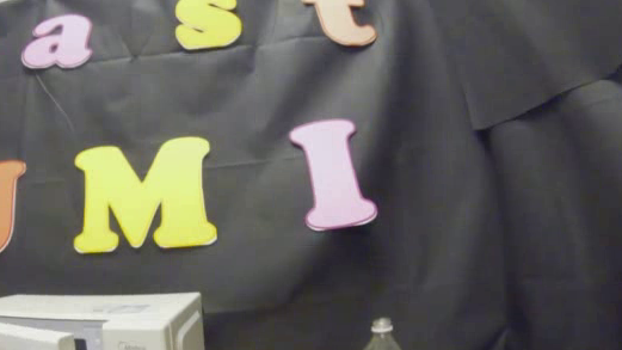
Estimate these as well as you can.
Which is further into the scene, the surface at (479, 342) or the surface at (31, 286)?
the surface at (479, 342)
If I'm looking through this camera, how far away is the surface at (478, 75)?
36.8 inches
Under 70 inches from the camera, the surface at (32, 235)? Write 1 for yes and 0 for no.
1
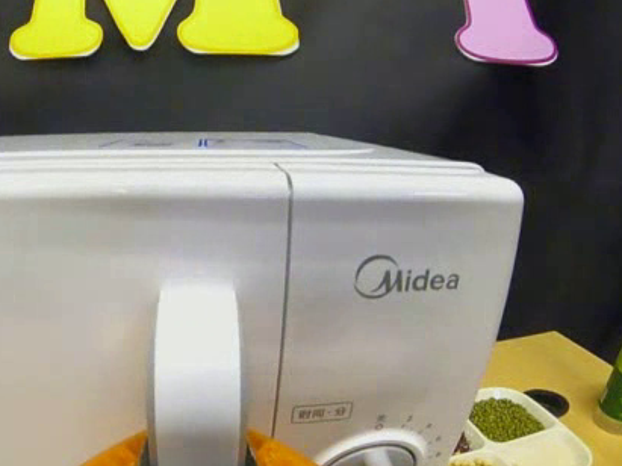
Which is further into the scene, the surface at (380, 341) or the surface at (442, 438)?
the surface at (442, 438)
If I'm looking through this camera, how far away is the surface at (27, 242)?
4.0 inches
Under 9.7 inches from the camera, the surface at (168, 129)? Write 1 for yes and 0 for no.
0
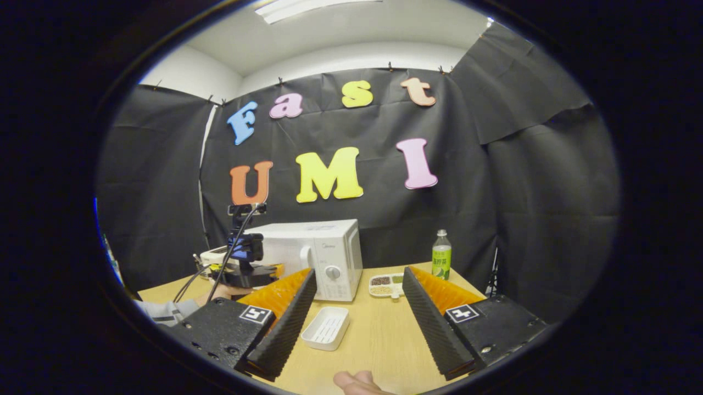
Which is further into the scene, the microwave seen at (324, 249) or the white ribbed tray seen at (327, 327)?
the microwave
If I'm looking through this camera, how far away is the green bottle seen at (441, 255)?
18.4 inches
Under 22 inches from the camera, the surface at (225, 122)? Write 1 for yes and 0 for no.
0
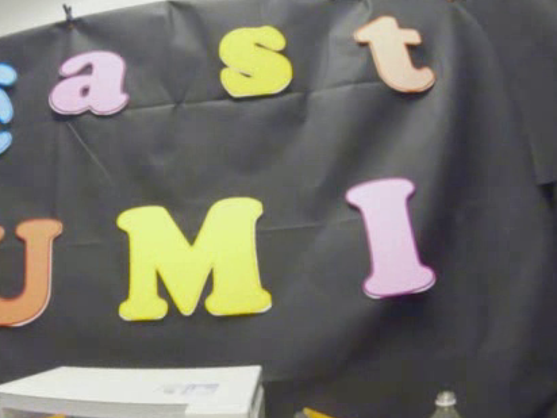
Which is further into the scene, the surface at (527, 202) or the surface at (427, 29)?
the surface at (427, 29)
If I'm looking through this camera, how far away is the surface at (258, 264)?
38.1 inches
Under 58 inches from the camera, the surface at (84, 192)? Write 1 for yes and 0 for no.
1
